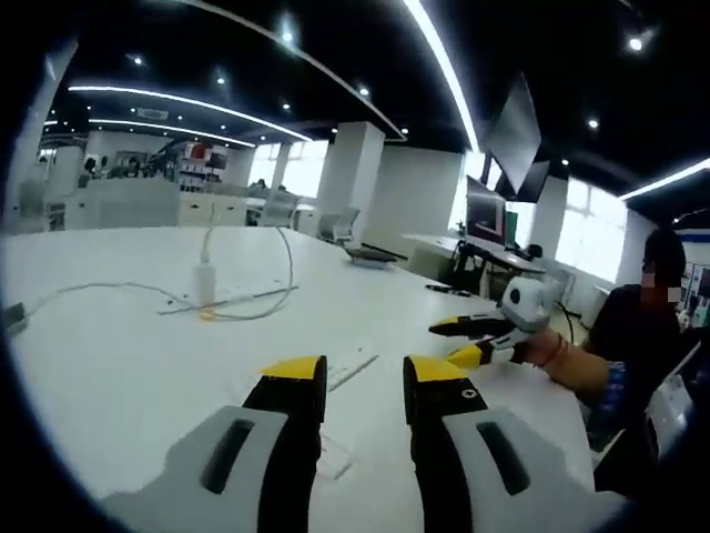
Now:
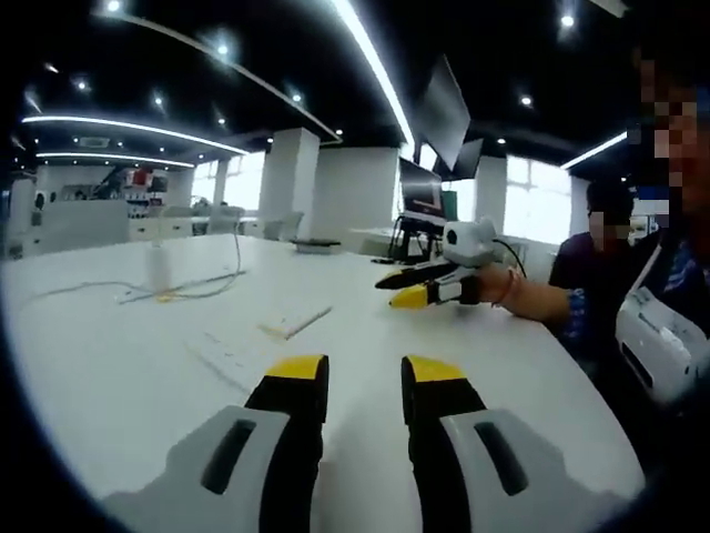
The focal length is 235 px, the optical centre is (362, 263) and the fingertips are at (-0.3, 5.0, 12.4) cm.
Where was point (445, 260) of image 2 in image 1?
[502, 315]
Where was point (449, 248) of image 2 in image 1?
[510, 305]
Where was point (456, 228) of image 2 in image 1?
[521, 287]
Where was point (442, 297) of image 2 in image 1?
[493, 359]
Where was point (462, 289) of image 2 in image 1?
[513, 354]
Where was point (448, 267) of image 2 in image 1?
[504, 325]
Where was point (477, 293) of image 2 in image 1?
[524, 354]
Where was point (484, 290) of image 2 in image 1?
[532, 352]
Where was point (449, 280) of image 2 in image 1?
[504, 344]
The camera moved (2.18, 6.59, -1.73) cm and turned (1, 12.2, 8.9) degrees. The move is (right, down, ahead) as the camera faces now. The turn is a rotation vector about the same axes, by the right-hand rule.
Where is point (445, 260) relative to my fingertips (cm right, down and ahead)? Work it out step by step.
Match in image 1: (502, 315)
Lens distortion: too large to triangulate
Estimated depth: about 31.5 cm
Right of the camera: about 11.6 cm
Down from the camera: about -0.4 cm
Offset = (right, down, depth) - fingertips = (11.6, -0.4, 31.5) - (-0.3, 5.0, 12.4) = (11.9, -5.4, 19.1) cm
Is that point where the fingertips would close? no
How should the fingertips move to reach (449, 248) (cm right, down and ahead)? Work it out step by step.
Match in image 1: (510, 305)
Lens distortion: too large to triangulate
Estimated depth: about 29.7 cm
Right of the camera: about 11.6 cm
Down from the camera: about -2.0 cm
Offset = (right, down, depth) - fingertips = (11.6, -2.0, 29.7) - (-0.3, 5.0, 12.4) = (11.9, -7.0, 17.3) cm
Is that point where the fingertips would close? no
